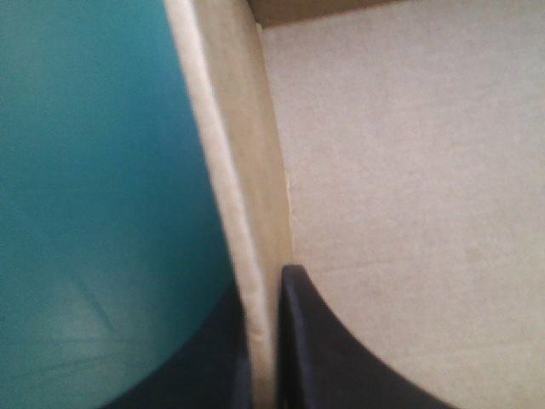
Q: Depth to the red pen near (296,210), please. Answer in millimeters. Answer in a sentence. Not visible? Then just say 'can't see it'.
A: can't see it
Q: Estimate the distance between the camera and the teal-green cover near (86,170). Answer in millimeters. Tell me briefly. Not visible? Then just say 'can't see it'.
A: 179mm, roughly.
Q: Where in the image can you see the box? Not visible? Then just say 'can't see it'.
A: (409,170)
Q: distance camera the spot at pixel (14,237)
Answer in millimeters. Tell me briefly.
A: Around 181mm.
